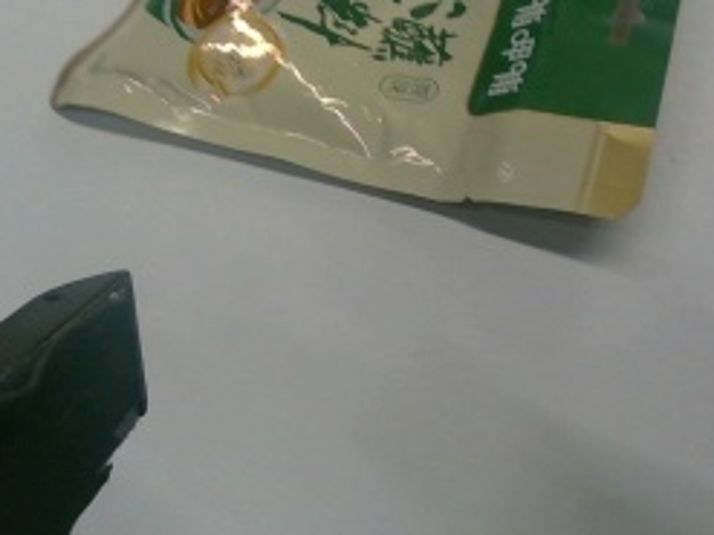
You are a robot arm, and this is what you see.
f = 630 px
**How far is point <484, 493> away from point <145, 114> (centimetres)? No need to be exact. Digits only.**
14

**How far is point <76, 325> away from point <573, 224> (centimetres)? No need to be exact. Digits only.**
12

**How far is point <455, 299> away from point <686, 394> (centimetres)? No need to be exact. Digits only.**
5

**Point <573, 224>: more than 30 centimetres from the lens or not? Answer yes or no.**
No

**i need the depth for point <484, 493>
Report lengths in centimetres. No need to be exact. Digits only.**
13

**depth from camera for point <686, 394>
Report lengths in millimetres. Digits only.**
130

